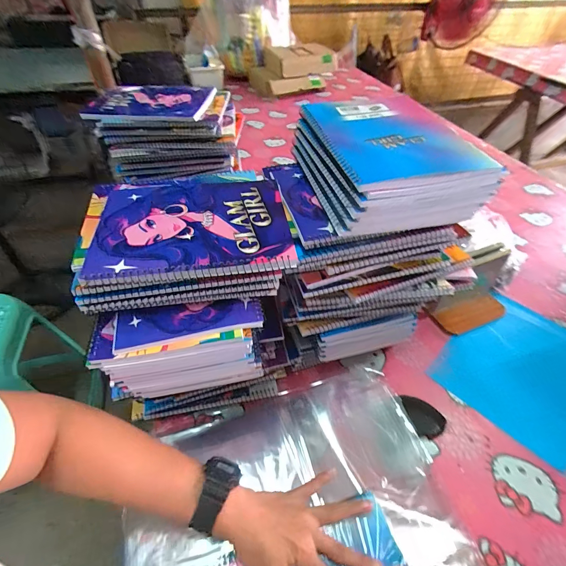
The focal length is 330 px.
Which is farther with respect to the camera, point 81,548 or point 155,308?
point 81,548

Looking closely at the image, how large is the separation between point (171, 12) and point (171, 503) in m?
2.202

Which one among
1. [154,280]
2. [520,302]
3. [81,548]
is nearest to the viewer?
[154,280]

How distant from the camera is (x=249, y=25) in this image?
146.6 centimetres

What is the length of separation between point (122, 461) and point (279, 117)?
51.52 inches

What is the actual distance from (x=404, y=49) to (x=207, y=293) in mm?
2489

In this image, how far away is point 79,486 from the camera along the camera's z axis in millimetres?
302

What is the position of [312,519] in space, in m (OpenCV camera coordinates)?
(0.032, 0.255, 0.352)

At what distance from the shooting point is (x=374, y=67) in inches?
82.11

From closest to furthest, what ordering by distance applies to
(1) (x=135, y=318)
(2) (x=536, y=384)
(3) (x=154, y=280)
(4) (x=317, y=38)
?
(3) (x=154, y=280), (1) (x=135, y=318), (2) (x=536, y=384), (4) (x=317, y=38)

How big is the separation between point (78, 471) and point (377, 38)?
260.9 centimetres

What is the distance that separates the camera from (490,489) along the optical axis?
17.46 inches

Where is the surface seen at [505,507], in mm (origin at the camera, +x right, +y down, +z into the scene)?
(294, 297, 430)

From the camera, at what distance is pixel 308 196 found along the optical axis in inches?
15.31

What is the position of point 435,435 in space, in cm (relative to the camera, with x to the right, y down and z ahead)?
(22.7, 22.7, 48.5)

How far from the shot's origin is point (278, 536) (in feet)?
1.074

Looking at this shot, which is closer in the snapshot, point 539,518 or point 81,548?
point 539,518

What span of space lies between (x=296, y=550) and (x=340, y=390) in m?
0.226

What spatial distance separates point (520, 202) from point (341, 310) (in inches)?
32.50

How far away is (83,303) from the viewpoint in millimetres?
311

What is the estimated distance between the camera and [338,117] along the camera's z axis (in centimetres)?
39.9

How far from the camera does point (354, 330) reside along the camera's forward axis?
0.472 meters

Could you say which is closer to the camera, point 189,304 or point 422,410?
point 189,304
